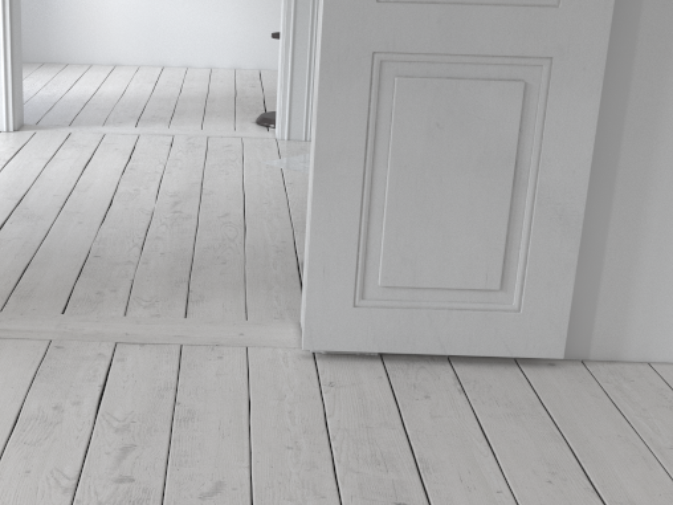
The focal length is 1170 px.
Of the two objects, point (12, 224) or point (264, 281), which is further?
point (12, 224)

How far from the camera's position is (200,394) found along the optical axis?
9.00 feet

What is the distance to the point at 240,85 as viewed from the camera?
7808mm

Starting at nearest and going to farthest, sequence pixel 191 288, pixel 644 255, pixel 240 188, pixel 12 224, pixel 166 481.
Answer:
pixel 166 481 → pixel 644 255 → pixel 191 288 → pixel 12 224 → pixel 240 188

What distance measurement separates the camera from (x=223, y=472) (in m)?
2.36

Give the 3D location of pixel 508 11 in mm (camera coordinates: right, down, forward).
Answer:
(388, -550, 2817)

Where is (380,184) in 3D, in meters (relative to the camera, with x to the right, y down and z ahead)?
(0.11, -0.16, 2.91)

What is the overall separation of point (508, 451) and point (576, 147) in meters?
0.79

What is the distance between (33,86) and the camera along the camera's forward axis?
7357 millimetres

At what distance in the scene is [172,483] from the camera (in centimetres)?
229

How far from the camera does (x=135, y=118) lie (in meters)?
6.39

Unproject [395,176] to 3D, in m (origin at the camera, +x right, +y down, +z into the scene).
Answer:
(0.14, -0.18, 2.90)

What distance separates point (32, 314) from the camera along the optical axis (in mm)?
3200

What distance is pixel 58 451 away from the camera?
239cm

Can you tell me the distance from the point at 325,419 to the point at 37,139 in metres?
3.43

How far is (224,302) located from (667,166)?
1246 mm

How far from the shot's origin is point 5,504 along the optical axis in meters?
2.15

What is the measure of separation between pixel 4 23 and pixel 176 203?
1.79 metres

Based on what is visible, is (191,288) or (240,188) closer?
(191,288)

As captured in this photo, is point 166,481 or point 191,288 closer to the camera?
point 166,481

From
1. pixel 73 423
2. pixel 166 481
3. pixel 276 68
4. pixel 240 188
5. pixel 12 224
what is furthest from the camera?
pixel 276 68

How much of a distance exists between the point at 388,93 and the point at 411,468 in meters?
0.92

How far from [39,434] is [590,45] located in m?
1.54
